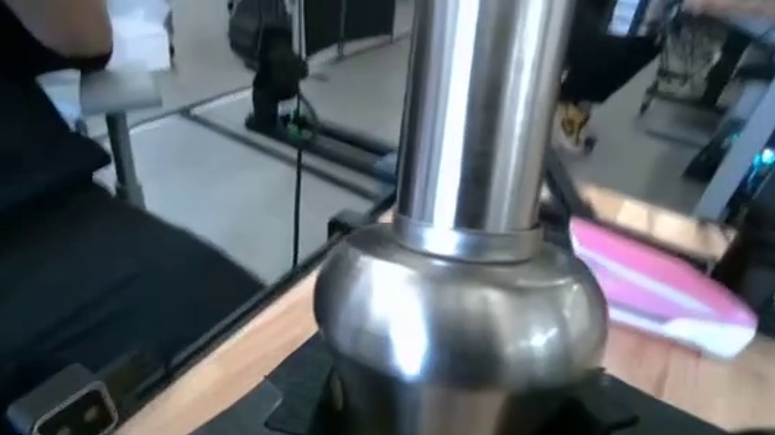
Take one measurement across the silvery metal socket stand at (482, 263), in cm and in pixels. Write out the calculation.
True size ≈ 3.9 cm
Edge pixels: (327, 263), (580, 263)
Size in the image = 580 - 327 = 253 px
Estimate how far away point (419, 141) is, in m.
0.063
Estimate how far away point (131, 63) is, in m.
0.524
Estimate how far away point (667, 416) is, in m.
0.062
